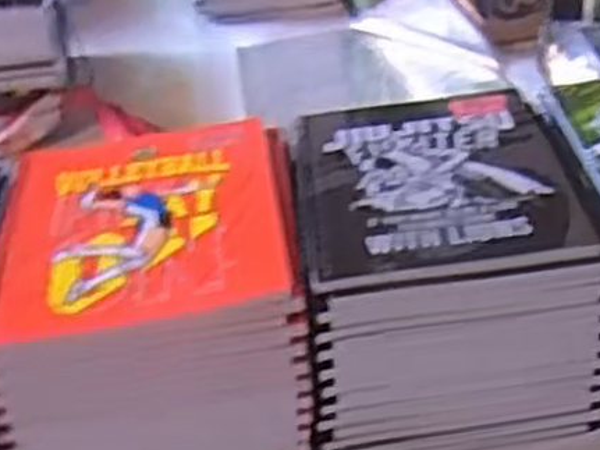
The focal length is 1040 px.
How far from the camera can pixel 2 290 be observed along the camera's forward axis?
1.796 ft

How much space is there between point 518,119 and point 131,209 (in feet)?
0.775

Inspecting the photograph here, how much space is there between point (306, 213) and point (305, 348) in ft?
0.265

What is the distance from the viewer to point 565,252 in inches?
20.47

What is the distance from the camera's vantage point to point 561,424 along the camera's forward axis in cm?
55.5

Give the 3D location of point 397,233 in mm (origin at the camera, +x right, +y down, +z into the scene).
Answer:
(52, 4, 548)

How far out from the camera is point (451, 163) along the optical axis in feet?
1.980

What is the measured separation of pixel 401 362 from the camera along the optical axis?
0.539 m

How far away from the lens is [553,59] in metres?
0.877

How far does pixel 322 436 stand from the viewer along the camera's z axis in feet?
1.828

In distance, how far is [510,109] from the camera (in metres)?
0.653

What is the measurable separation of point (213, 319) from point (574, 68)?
46.7 centimetres

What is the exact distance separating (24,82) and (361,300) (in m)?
0.503

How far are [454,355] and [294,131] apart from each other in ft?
0.651

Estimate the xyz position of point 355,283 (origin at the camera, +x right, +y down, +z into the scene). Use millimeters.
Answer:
(29, 29, 523)

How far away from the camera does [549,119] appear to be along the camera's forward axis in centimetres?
63.3

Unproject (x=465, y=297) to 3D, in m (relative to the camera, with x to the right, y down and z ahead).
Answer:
(0.085, 0.037, 0.525)

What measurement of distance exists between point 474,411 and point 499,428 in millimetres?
20
